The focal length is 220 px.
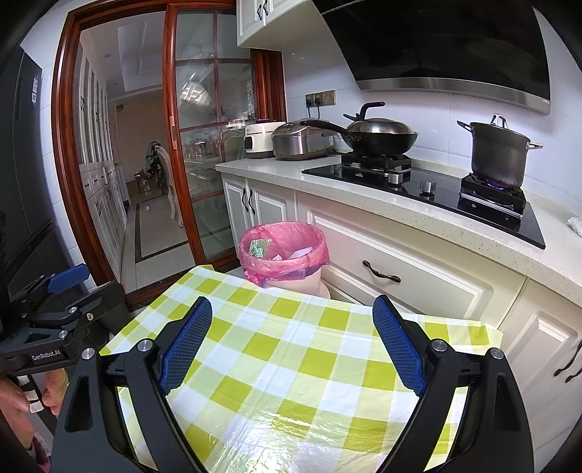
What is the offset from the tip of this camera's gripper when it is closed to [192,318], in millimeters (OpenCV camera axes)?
(-49, 1, -33)

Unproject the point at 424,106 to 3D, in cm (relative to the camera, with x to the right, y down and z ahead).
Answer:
(59.4, -60.3, 75.0)

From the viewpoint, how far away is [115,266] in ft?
5.19

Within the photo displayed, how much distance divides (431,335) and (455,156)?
2.589ft

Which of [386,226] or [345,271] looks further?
[345,271]

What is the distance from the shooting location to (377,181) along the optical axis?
0.62m

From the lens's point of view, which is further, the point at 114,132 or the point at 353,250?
the point at 114,132

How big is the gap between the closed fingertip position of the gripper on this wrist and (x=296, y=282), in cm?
44.3

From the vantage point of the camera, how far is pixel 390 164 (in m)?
0.68

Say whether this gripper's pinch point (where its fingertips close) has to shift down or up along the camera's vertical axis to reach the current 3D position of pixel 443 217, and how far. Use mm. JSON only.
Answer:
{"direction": "up", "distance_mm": 83}

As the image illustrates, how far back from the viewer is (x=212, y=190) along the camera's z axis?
1536mm

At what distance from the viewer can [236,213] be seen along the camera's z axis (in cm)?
133.7

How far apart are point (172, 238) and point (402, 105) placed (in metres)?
2.47

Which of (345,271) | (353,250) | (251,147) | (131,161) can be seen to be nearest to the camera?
(353,250)

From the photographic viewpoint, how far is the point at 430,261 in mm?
458

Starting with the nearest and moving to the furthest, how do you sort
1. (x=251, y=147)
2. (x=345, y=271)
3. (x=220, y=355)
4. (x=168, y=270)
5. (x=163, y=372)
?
(x=163, y=372)
(x=220, y=355)
(x=345, y=271)
(x=251, y=147)
(x=168, y=270)

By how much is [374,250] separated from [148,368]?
0.60 m

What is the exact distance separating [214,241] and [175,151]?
0.74m

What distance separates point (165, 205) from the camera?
356.3cm

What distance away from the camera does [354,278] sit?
697 mm

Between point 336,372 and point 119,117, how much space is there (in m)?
5.89

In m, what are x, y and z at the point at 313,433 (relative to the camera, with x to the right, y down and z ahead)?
(0.031, 0.281, 0.236)

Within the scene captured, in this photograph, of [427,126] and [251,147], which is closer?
[427,126]

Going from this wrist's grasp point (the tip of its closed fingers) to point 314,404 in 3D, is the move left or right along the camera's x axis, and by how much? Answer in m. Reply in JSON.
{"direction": "right", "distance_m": 0.034}

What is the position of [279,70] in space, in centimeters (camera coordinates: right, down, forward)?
(-9.3, -126.8, 132.2)

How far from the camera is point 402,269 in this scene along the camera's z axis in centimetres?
52.6

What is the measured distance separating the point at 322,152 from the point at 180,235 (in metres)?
1.93
